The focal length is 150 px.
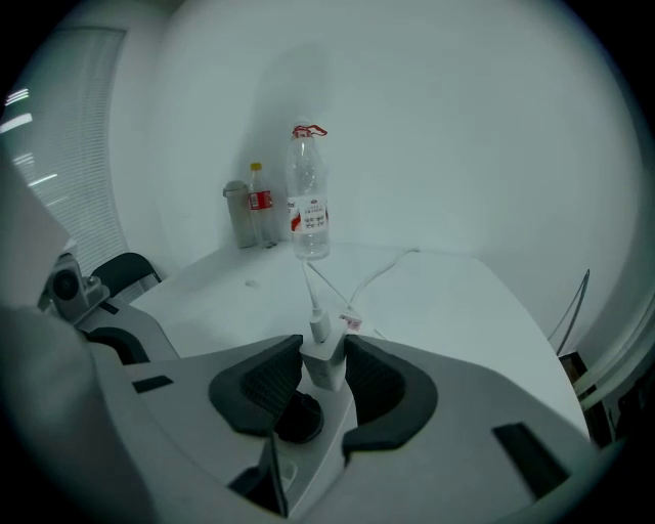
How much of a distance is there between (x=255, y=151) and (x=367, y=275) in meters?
0.47

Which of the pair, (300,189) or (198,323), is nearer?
(198,323)

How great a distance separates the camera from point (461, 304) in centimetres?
21.7

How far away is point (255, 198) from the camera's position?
1.274 feet

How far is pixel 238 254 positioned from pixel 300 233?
0.819ft

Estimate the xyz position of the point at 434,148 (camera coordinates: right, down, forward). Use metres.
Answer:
(0.256, -0.265, 0.280)

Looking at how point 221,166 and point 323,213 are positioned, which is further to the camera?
point 221,166

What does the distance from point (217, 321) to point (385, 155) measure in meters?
0.50

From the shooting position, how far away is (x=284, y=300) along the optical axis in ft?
0.86

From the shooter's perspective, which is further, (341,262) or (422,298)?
(341,262)

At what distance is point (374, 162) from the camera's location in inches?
13.30

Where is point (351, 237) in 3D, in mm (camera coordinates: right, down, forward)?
(69, -62, 445)

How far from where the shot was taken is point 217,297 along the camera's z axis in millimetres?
273

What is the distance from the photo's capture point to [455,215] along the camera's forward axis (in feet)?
1.08

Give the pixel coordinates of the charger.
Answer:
(330, 369)

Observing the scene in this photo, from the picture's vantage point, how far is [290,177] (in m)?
0.30

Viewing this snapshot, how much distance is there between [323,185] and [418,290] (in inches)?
11.39

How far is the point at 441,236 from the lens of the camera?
36.7cm
